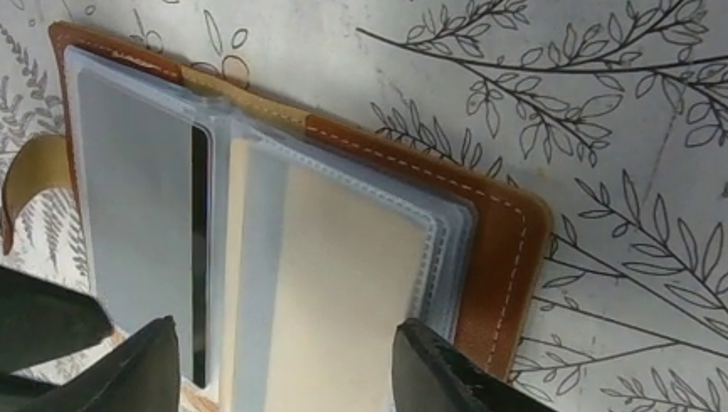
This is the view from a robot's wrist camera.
Q: How far apart, point to point, are the spot at column 290, row 397 and the spot at column 24, row 17, in inches?
A: 6.0 inches
Q: How far apart, point to point, are the spot at column 175, row 81 and the spot at column 308, row 148, in inches?
A: 2.0 inches
Q: How far apart, point to point, are the spot at column 585, row 298 and the spot at column 22, row 105, in inches?
A: 8.2 inches
Q: Distance from camera: which is greater, the spot at column 22, row 105 or the spot at column 585, row 298?
A: The spot at column 22, row 105
Q: Is the spot at column 24, row 17 more in the foreground than the spot at column 290, row 397? True or false?
A: False
Q: When you look at this photo, can you tell me which of the two, the spot at column 308, row 148 or the spot at column 175, row 81, is positioned farther away from the camera that took it?
A: The spot at column 175, row 81
Q: Given 2.7 inches, is the spot at column 412, row 81 nearer the camera than that? True or false?
A: False
